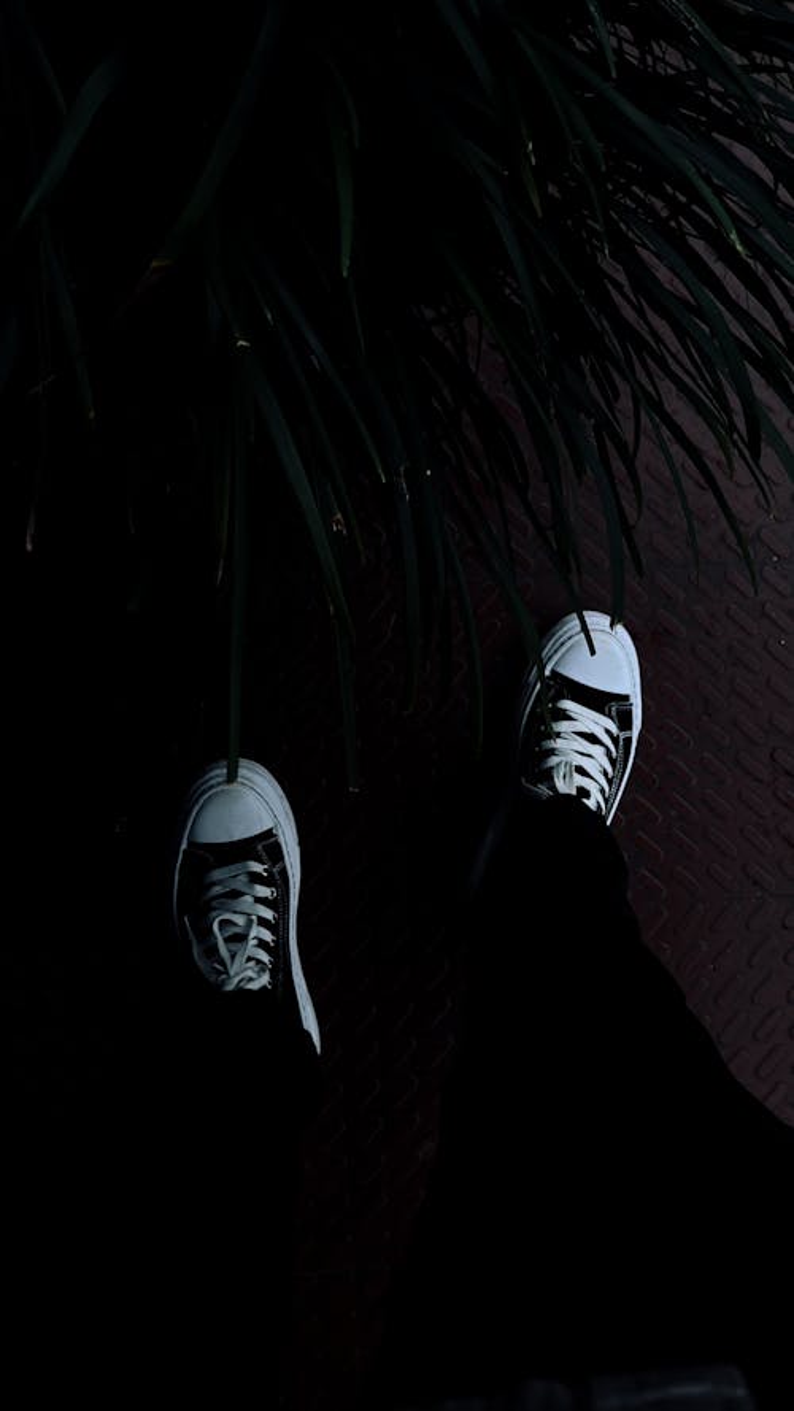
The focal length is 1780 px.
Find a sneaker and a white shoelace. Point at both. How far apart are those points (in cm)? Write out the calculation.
Sneaker: pixel (240, 886), depth ≈ 146.3 cm
White shoelace: pixel (238, 924), depth ≈ 145.3 cm
Difference across the image ≈ 3.0 cm
Depth difference = 146.3 - 145.3 = 1.0 cm
Straight-line distance = sqrt(difference across the image^2 + depth difference^2) = sqrt(3.0^2 + 1.0^2) = 3.2 cm
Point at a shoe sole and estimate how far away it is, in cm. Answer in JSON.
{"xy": [291, 857], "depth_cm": 148.5}
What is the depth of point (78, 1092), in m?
1.46
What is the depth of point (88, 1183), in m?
1.44
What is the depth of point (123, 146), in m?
1.04
